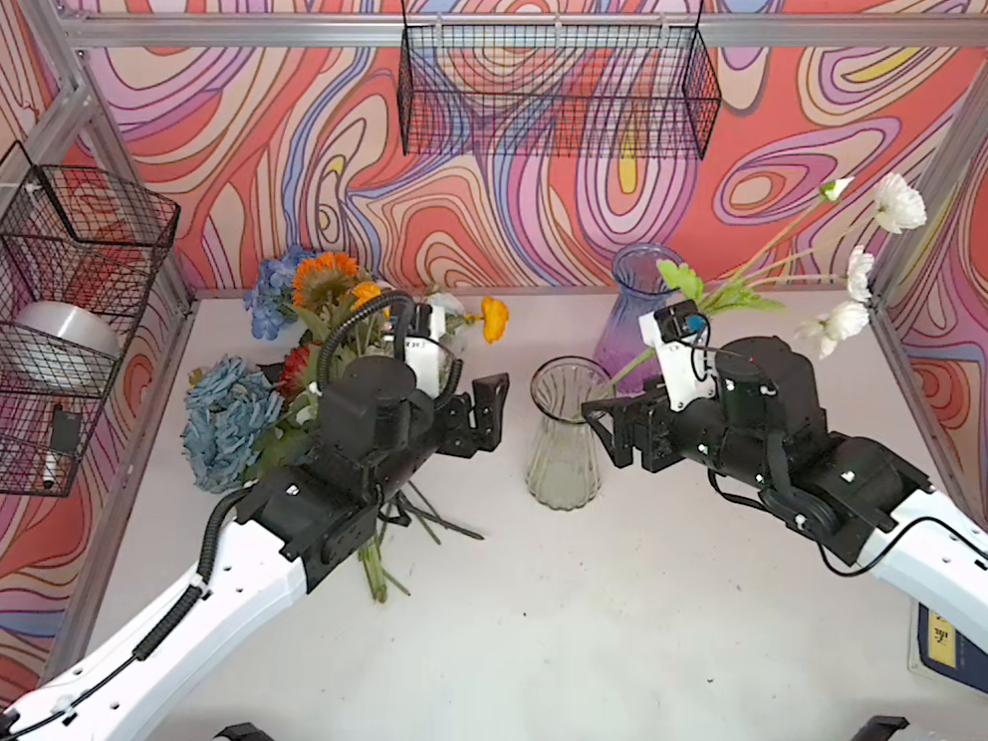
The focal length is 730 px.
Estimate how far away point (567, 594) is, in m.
0.915
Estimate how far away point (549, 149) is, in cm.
109.3
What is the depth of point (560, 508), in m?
0.959
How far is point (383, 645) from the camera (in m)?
0.877
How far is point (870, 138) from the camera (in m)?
1.081
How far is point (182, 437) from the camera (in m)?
0.894
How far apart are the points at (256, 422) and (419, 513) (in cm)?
23.0
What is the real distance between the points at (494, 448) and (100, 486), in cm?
65.5
